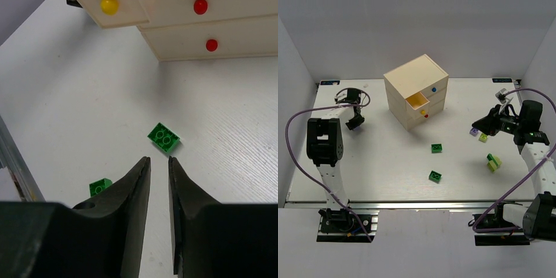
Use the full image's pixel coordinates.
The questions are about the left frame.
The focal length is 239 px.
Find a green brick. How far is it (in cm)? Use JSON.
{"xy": [164, 137], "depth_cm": 38.1}
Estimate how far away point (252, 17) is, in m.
0.327
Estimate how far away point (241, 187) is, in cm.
33.5
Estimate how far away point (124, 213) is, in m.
0.068
